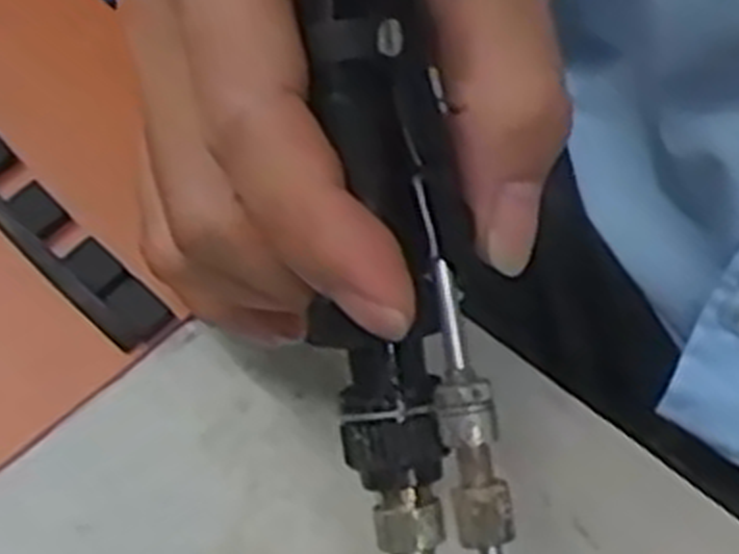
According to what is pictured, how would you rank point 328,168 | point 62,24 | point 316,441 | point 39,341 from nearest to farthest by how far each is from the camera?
point 328,168
point 316,441
point 39,341
point 62,24

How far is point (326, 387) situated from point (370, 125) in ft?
0.288

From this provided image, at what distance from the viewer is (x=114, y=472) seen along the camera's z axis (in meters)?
0.282

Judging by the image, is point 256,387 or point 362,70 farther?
point 256,387

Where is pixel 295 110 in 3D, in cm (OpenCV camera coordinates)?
(-1.3, -2.9, 21.0)

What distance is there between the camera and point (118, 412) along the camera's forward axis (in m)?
0.291

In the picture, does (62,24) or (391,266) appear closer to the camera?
(391,266)

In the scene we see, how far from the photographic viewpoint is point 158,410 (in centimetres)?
28.9

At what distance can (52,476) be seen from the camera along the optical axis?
28.3 cm

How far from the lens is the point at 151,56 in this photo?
0.238 meters

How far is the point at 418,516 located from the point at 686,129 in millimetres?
193

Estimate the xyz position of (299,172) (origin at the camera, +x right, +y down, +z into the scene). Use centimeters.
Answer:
(-1.2, -1.8, 20.5)

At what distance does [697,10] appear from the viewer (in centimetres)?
33.4

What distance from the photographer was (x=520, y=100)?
0.739 ft

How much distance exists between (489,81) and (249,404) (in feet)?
0.339

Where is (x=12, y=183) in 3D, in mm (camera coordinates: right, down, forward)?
(-96, -25, 324)

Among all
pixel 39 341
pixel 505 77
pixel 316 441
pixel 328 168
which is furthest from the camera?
pixel 39 341

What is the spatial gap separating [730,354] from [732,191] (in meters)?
0.056

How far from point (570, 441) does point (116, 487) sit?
0.344 ft

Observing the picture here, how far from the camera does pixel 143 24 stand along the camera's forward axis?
0.780 feet

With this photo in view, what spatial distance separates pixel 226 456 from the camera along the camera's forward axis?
28.2 cm

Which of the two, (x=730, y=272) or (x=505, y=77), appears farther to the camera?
(x=730, y=272)
